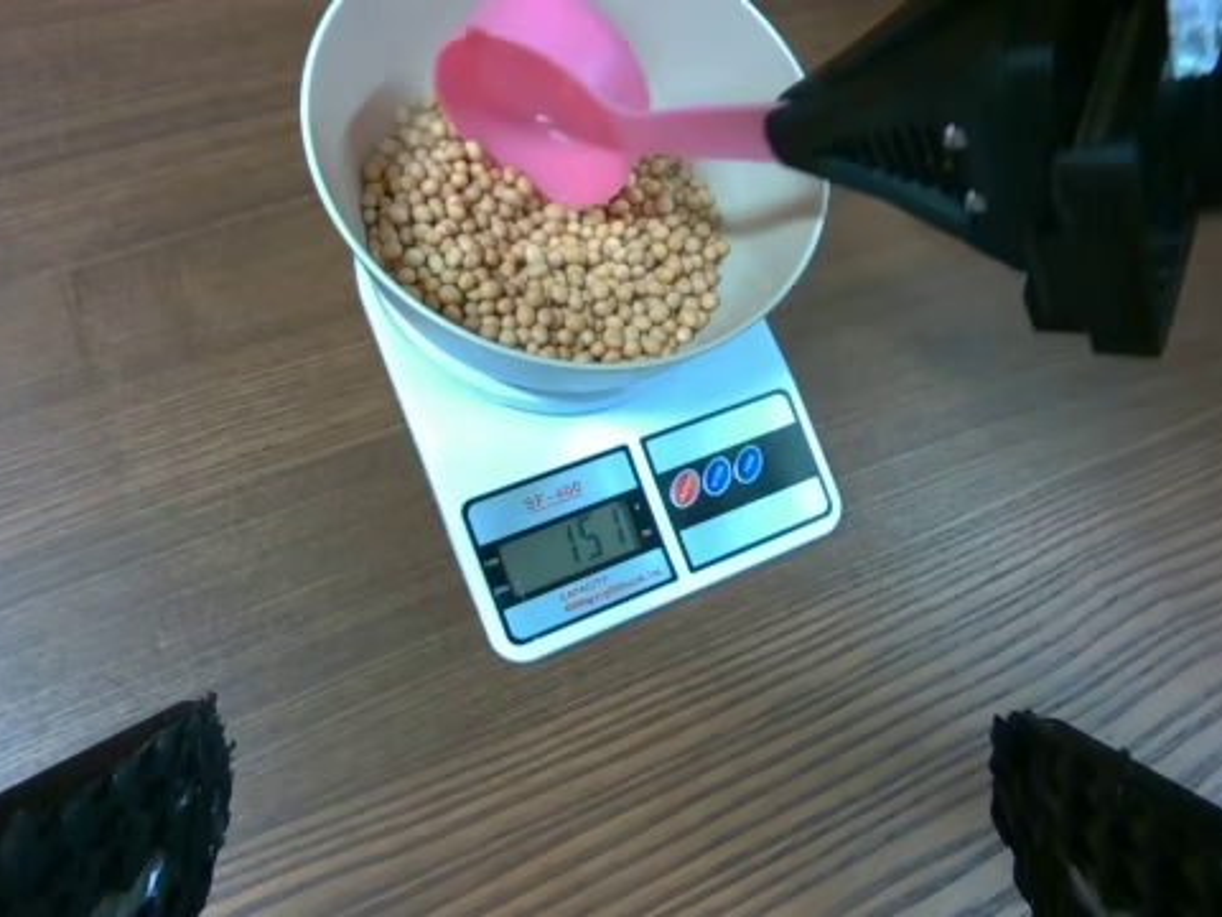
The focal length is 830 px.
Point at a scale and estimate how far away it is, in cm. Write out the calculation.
Pixel: (625, 495)
Opposite edges: (427, 470), (769, 337)
Apparent size = √((769 − 427)² + (470 − 337)²) = 367 px
True size ≈ 14.8 cm
Depth = focal length × true size ÷ apparent size = 830 × 14.8 ÷ 367 = 33.5 cm
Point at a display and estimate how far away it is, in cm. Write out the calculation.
Pixel: (586, 538)
Opposite edges: (508, 573), (633, 522)
Apparent size = √((633 − 508)² + (573 − 522)²) = 135 px
True size ≈ 5.1 cm
Depth = focal length × true size ÷ apparent size = 830 × 5.1 ÷ 135 = 31.4 cm
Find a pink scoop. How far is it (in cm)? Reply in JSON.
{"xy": [540, 80], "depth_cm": 25.4}
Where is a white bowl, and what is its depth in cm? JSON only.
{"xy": [378, 39], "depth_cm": 26.8}
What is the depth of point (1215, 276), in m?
0.442
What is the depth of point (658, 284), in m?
0.307
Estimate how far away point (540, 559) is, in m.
0.305
